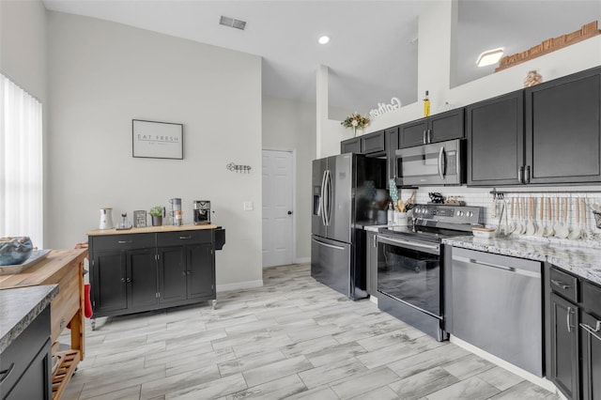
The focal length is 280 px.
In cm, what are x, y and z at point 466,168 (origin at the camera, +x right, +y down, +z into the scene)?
(155, -29, 262)

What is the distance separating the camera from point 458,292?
236 cm

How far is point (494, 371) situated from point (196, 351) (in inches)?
92.4

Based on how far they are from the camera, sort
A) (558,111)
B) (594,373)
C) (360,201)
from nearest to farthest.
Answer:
(594,373) → (558,111) → (360,201)

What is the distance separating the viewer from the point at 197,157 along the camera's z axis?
3754mm

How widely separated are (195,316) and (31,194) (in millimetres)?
1999

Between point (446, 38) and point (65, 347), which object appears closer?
point (65, 347)

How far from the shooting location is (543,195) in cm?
236

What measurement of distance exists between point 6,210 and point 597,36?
4720 millimetres

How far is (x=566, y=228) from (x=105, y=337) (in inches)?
160

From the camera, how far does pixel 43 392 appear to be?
42.7 inches

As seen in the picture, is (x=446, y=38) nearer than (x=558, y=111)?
No

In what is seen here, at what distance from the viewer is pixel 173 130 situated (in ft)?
11.8

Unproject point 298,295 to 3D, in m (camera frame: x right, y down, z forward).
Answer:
(-0.03, 1.27, 3.74)

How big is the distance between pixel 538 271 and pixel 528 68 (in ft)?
5.68

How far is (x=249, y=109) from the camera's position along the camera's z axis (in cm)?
405

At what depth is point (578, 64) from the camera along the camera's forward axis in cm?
211

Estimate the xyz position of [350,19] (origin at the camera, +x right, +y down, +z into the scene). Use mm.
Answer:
(580, -2086, 3236)

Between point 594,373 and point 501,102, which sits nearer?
point 594,373

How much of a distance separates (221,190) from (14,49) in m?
2.31

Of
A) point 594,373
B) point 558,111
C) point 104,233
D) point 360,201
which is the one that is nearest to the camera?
point 594,373

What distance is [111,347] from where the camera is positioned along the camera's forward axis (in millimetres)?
2453

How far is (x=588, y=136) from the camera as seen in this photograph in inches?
73.4
